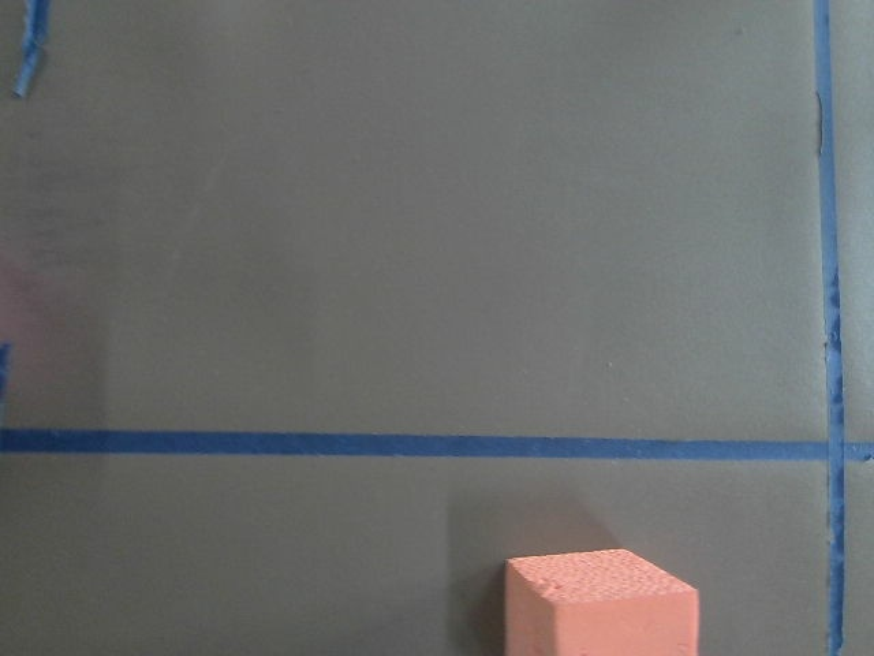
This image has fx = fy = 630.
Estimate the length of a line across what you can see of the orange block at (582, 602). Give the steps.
Actual size: about 8.0 cm
Endpoints: (507, 602), (697, 602)
Apparent size = 697 - 507 = 190 px
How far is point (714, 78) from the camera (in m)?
0.336
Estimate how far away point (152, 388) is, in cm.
26.9
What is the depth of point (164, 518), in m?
0.266
